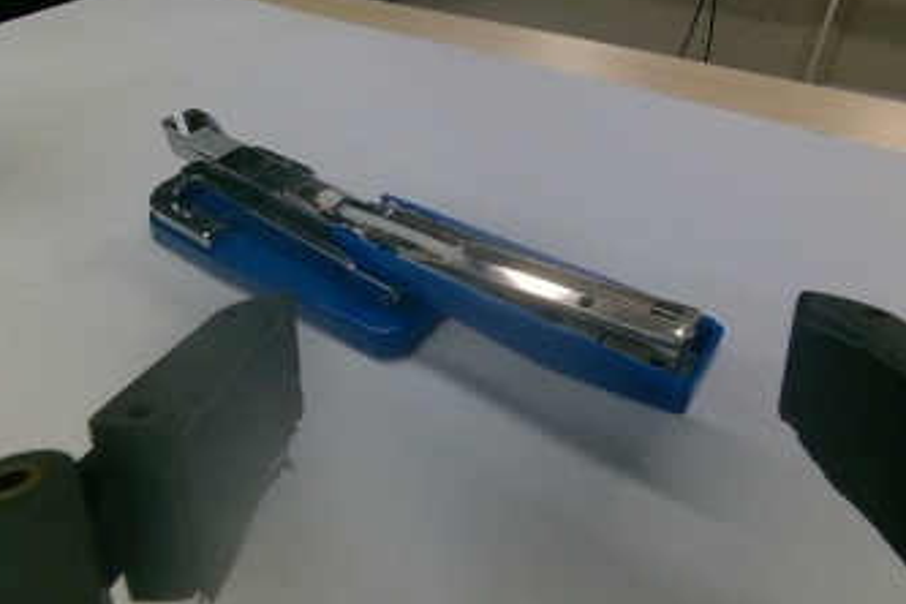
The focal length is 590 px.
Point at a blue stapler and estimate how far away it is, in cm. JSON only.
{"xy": [384, 265], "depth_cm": 17.8}
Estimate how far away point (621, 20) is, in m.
1.339
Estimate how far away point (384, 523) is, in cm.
14.6
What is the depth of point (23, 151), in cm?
29.3
